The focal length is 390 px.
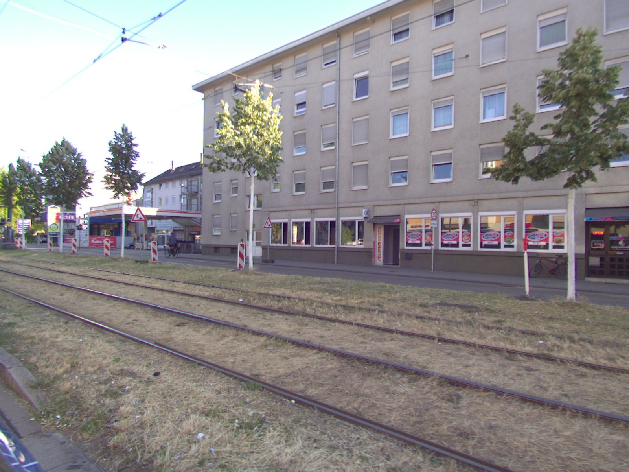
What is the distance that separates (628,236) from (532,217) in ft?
18.6

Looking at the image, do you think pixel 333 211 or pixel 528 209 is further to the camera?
pixel 333 211

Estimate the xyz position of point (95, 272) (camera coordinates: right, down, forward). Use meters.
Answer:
(-8.54, 1.39, 15.19)

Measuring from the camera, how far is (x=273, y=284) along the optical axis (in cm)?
1149

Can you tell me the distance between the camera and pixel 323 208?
2574 cm

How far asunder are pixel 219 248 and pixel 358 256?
45.4 feet

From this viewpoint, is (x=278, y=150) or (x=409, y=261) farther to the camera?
(x=409, y=261)

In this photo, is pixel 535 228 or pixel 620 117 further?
pixel 535 228

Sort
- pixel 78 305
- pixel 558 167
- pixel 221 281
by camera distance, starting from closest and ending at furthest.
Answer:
pixel 78 305
pixel 558 167
pixel 221 281

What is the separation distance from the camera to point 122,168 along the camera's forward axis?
21.8 m

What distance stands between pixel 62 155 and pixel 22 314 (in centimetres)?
2583

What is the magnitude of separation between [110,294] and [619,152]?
11158 mm

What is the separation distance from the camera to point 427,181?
21.2 metres

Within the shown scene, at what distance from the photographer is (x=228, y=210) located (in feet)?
105

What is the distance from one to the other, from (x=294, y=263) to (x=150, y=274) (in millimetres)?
10299

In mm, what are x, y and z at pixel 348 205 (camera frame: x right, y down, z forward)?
(2142, -1840, 24442)

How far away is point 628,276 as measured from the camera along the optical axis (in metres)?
15.9

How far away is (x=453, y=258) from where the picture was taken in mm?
20284

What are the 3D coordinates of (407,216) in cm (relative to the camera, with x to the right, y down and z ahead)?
(518, -105, 2205)

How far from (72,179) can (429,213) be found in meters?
25.1

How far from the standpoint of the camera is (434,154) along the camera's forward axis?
69.1 ft

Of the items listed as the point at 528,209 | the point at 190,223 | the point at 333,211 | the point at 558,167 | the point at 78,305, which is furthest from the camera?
the point at 190,223

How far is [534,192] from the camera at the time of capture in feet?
58.7
